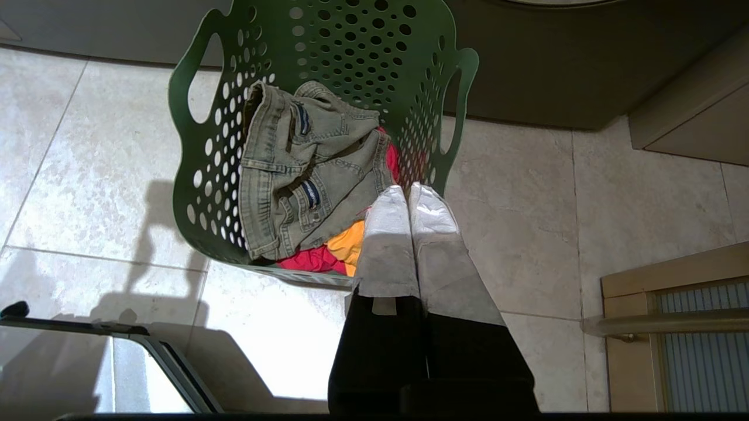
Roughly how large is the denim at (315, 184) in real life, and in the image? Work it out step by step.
Real size ~ 28.7 cm
Edges: (315, 81), (315, 247)
Size in pixels = 247 - 81 = 166 px
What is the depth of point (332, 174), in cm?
58.8
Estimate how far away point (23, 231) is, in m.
0.634
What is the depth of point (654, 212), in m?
0.761
